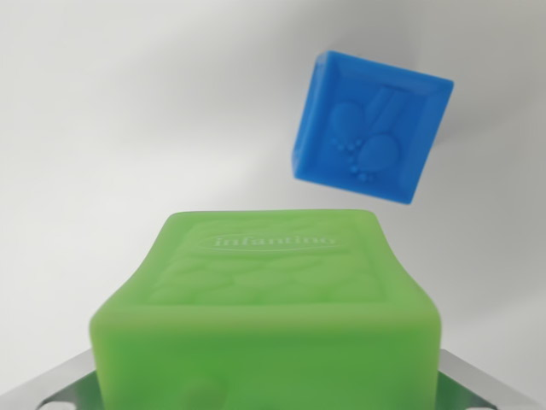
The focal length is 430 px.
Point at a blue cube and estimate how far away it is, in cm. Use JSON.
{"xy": [372, 117], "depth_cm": 18.5}
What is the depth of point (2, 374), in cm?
28.2
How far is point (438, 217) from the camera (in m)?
0.249
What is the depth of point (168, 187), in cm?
24.5
